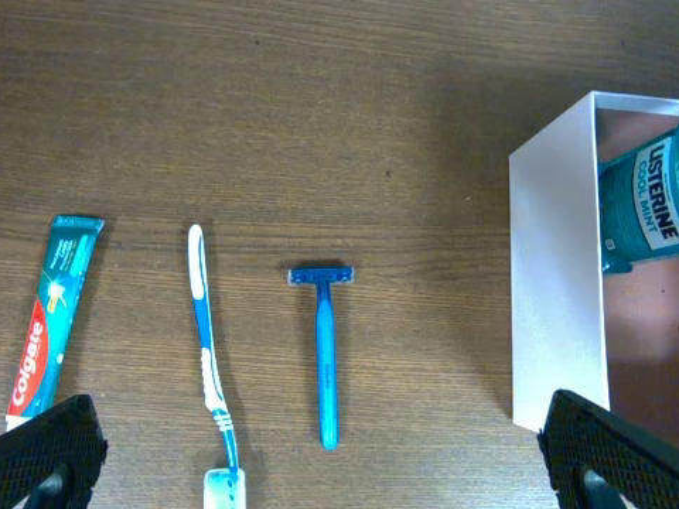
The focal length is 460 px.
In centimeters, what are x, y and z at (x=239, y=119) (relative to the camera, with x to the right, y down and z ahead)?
(-7.1, -9.6, 32.3)

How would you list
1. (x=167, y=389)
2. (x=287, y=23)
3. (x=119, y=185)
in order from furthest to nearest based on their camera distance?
(x=287, y=23) > (x=119, y=185) > (x=167, y=389)

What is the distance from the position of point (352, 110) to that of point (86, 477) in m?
0.29

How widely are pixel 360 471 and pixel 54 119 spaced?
0.31 meters

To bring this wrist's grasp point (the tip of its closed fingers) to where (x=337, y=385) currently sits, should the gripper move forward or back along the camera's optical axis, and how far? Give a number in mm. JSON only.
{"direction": "forward", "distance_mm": 196}

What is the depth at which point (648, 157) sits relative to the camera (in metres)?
0.26

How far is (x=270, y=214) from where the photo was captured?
1.027 feet

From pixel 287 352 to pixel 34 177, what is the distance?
20.5 centimetres

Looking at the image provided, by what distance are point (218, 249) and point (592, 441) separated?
0.26 meters

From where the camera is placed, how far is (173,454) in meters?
0.28

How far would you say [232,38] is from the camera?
0.34 meters

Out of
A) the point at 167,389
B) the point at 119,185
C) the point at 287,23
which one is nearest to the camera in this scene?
the point at 167,389

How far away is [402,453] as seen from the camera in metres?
0.29

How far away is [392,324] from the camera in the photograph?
0.31m

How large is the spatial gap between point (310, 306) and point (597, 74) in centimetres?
29.2

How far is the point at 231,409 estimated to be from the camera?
0.940 ft

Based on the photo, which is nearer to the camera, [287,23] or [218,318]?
[218,318]

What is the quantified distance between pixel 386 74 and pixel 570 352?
0.750ft

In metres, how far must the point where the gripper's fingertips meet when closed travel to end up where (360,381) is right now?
0.21

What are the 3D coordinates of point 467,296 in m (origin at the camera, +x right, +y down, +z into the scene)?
(0.088, 0.029, 0.319)

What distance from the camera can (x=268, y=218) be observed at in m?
0.31

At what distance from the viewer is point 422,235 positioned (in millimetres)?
323

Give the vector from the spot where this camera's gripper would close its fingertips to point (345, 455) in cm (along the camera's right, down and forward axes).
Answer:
(0.8, 9.4, 19.5)

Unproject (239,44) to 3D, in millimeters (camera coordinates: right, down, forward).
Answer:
(-74, -154, 335)

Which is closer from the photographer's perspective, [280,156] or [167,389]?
[167,389]

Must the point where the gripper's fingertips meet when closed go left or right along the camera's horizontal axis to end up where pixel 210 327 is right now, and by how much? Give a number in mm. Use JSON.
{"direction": "left", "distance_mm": 78}
